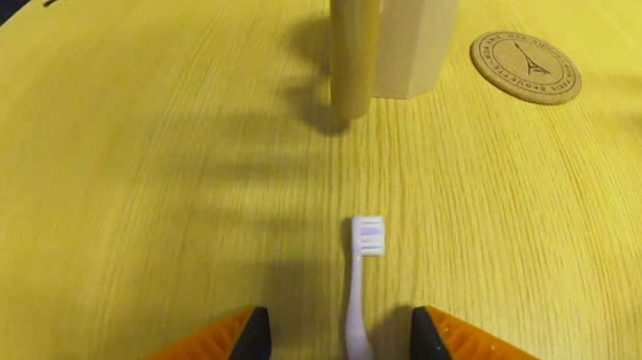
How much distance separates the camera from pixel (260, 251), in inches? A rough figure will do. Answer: Estimated at 7 in.
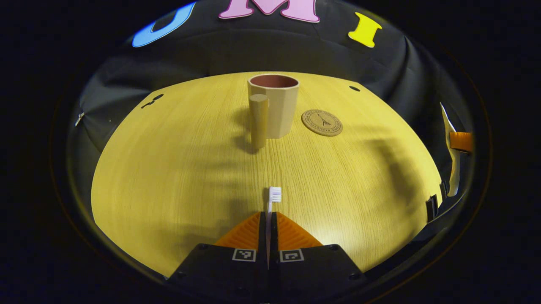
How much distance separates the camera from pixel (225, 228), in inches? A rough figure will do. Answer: Estimated at 5 in.
